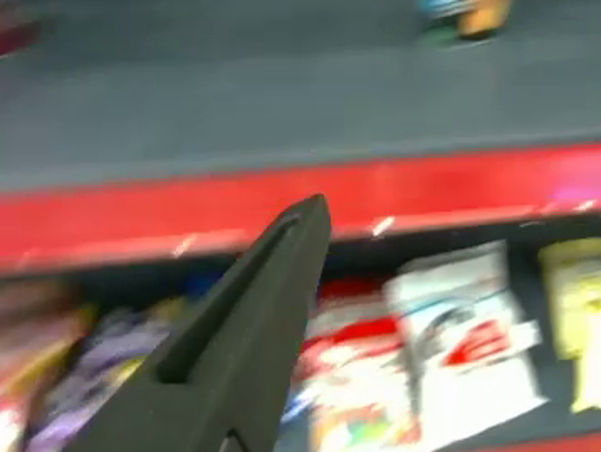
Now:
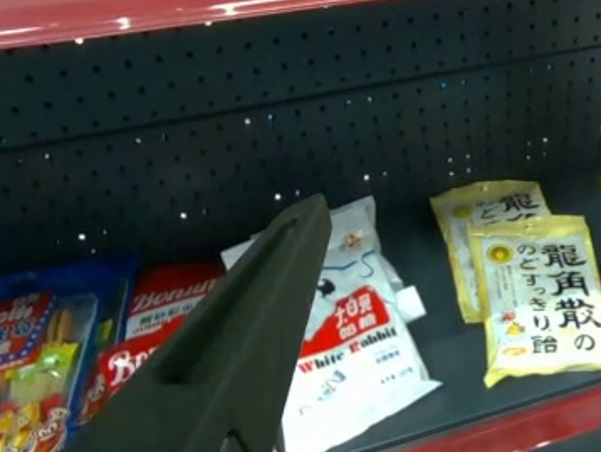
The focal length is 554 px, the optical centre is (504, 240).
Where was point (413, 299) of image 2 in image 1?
[531, 332]
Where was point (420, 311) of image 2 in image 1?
[536, 341]
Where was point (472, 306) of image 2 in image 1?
[570, 345]
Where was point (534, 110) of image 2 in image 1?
out of view
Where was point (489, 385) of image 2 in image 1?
[576, 410]
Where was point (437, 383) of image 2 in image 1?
[546, 400]
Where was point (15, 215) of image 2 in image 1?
hidden
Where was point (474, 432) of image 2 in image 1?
[564, 443]
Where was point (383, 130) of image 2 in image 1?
hidden
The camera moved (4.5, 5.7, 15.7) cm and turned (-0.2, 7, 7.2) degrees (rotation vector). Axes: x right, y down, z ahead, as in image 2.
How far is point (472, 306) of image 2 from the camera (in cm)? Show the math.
Match in image 1: (570, 345)
Lens distortion: small
Without the rotation = (570, 345) rotated by (0.2, -7, -7.2) degrees = (515, 337)
Shift in x = 515 - 472 = 43 px
Pixels from centre = 515 - 504 = 11 px
Depth = (focal length * move right - pixels from centre * move ahead) / shift = (554 * 4.5 - 11 * 15.7) / 43 = (2493 - 172.7) / 43 = 2320.3 / 43 = 54.0 cm
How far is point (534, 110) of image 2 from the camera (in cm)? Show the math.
Match in image 1: out of view, so can't triangulate
Depth ~ 62.4 cm
